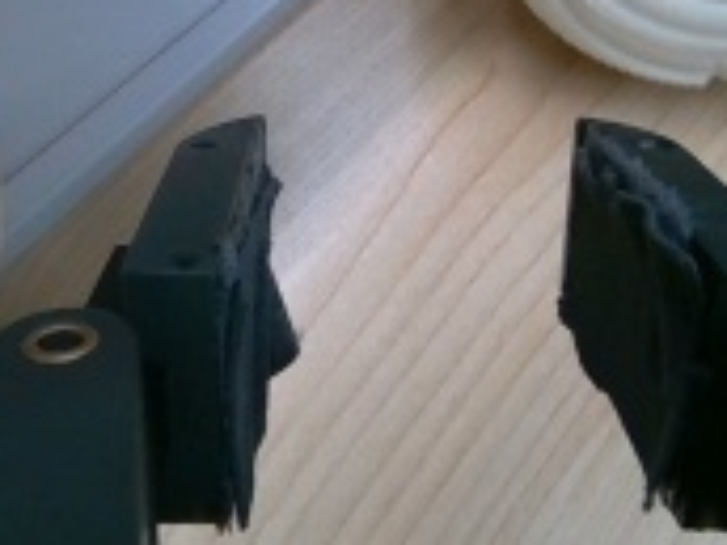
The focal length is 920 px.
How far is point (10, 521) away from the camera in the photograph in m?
0.06

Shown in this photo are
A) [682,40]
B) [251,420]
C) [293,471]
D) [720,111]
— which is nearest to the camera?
[251,420]

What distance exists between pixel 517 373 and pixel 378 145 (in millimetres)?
65

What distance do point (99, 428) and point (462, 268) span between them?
0.17m

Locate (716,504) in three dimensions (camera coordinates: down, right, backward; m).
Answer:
(0.021, 0.032, -0.086)

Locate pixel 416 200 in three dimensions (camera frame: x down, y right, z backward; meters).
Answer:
(-0.018, 0.013, -0.228)

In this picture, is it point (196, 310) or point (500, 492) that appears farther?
point (500, 492)

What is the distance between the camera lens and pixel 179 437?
0.267 feet

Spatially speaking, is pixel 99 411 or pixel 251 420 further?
pixel 251 420

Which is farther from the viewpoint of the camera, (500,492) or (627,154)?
(500,492)

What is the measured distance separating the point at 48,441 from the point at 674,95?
0.790 feet

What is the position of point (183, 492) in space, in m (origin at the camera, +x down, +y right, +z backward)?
(0.019, -0.016, -0.083)

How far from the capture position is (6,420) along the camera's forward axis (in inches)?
2.56

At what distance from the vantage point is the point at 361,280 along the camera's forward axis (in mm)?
215

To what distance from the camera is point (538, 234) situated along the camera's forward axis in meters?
0.23

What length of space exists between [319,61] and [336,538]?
0.12 meters

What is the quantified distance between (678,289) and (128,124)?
0.15 metres

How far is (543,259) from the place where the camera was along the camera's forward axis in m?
0.23

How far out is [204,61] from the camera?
21.5 cm

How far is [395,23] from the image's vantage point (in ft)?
0.81

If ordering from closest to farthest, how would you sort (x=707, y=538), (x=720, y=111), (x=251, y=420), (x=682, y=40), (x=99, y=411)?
(x=99, y=411) → (x=251, y=420) → (x=707, y=538) → (x=682, y=40) → (x=720, y=111)

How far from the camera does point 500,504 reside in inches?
8.08

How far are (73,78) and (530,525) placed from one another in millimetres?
142
